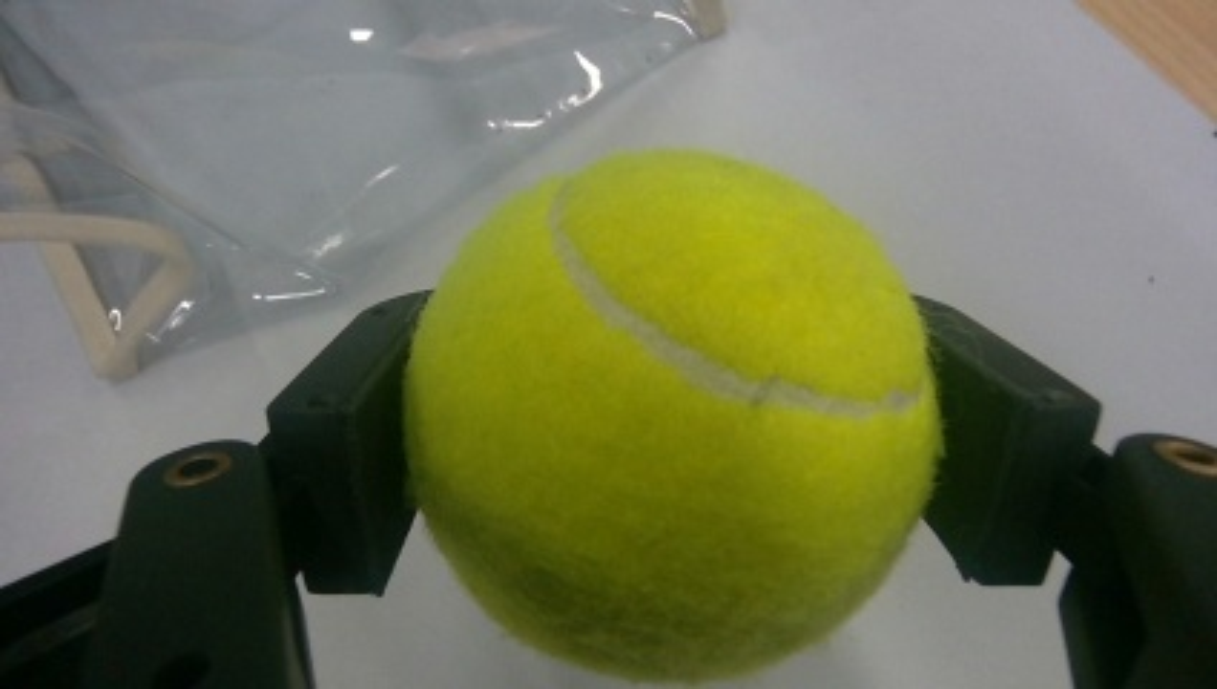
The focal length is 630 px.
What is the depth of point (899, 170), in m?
0.207
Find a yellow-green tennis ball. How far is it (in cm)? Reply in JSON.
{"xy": [673, 409], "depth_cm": 6.3}
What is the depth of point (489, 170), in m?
0.222
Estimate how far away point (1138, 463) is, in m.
0.066
